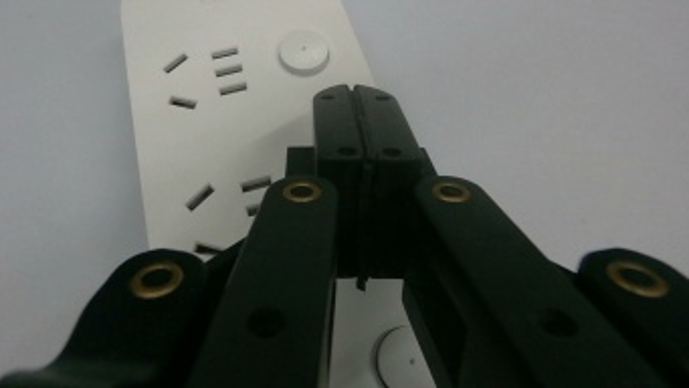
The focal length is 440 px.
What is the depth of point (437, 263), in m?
0.07
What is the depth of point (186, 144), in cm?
12.1
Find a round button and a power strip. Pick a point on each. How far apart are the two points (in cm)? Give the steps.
Round button: pixel (302, 53), depth ≈ 12.9 cm
Power strip: pixel (237, 55), depth ≈ 13.2 cm
Difference in the image plane ≈ 2.0 cm
Depth difference = 13.2 - 12.9 = 0.3 cm
Distance = sqrt(difference in the image plane^2 + depth difference^2) = sqrt(2.0^2 + 0.3^2) = 2.0 cm
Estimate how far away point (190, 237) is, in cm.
11.0
